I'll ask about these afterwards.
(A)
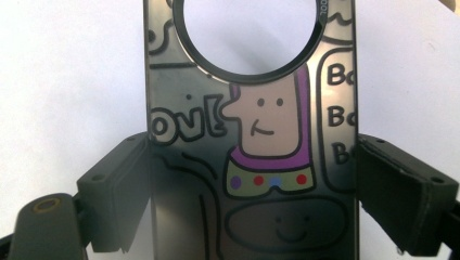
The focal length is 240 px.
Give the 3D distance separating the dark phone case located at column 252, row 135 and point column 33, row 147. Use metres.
Approximately 0.143 m
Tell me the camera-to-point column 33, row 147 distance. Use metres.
Approximately 0.141 m
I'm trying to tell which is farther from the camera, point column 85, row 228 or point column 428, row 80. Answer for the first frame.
Point column 428, row 80
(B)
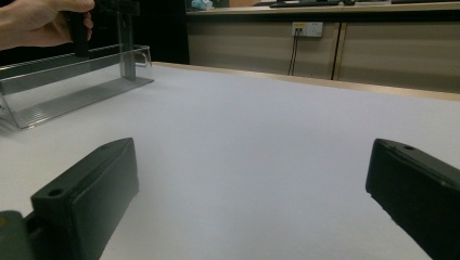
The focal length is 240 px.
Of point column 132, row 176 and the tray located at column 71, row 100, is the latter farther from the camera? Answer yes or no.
Yes
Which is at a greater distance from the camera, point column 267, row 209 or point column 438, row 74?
Point column 438, row 74
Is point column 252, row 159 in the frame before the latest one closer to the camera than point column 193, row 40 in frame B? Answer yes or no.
Yes
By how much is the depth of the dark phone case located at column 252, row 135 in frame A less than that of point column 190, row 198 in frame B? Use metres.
0.134 m
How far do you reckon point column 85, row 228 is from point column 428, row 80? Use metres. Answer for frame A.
Approximately 0.193 m
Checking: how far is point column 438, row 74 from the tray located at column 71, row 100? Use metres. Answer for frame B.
Approximately 1.644 m
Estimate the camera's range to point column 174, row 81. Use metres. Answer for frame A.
Approximately 0.075 m
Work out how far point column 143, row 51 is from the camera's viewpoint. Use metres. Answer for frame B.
Approximately 0.469 m
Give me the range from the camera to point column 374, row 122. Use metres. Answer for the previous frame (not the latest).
Approximately 0.142 m
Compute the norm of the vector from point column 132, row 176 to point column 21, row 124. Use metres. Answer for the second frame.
Approximately 0.367 m
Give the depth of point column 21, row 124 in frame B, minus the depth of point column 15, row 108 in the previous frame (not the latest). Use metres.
0.192 m
